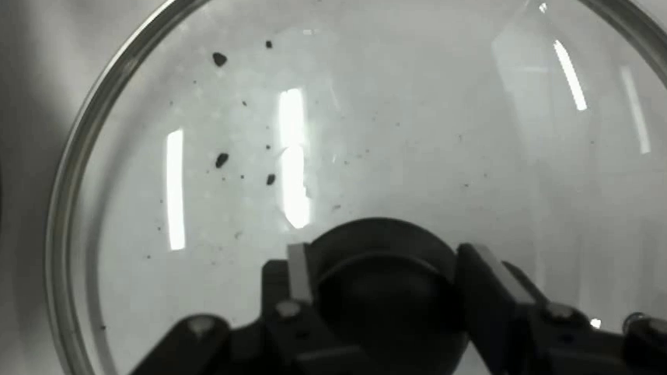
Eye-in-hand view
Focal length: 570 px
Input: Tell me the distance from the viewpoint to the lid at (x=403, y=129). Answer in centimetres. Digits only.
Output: 23.3
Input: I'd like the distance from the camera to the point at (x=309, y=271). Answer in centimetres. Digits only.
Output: 14.7
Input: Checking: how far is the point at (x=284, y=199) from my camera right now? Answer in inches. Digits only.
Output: 9.2
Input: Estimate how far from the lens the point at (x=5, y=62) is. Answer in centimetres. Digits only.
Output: 23.5
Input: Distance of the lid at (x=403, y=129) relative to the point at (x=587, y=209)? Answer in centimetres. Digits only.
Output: 7.7
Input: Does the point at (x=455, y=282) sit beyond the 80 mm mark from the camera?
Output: yes
